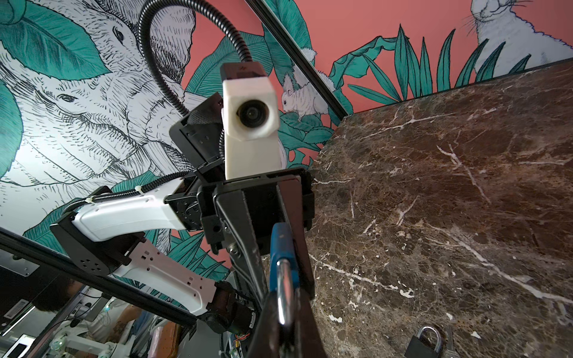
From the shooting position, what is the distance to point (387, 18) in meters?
0.51

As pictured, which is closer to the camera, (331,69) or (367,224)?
(367,224)

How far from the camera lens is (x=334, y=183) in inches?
25.13

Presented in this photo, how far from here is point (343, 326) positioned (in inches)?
14.03

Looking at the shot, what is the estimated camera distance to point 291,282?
0.08 meters

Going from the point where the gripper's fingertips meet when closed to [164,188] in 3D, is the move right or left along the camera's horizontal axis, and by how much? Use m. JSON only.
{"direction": "left", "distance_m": 0.176}

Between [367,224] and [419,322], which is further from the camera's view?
[367,224]

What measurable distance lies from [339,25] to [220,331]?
84.6 centimetres

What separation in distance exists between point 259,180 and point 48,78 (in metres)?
0.78

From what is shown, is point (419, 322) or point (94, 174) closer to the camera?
point (419, 322)

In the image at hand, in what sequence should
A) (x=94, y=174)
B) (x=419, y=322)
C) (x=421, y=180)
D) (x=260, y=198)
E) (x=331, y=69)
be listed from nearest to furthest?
(x=260, y=198), (x=419, y=322), (x=421, y=180), (x=94, y=174), (x=331, y=69)

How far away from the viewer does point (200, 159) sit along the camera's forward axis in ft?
0.78

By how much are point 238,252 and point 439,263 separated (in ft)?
1.04

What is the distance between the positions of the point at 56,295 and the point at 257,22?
3.801ft

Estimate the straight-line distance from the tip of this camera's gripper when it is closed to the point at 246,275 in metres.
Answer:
0.06

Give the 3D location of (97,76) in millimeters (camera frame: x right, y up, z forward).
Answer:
(-546, 298, 586)

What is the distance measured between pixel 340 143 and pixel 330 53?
29.5 centimetres

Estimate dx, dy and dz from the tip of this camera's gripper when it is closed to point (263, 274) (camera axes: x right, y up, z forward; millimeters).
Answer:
(-11, 3, 20)

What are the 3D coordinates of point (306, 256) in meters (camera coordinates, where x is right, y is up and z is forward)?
(0.014, -0.040, 0.122)

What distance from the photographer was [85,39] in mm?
566

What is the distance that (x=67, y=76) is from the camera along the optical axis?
1.841 ft

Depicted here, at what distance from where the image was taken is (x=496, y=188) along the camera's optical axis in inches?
12.11

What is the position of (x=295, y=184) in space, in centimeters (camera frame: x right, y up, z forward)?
(0.9, 0.1, 16.3)

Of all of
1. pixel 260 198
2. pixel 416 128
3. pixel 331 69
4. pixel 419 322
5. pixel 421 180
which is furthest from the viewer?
pixel 331 69

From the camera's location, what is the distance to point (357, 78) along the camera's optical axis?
712 mm

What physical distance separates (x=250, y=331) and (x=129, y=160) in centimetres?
60.8

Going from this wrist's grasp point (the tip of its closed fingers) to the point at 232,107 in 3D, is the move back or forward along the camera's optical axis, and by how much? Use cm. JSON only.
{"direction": "forward", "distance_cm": 3.2}
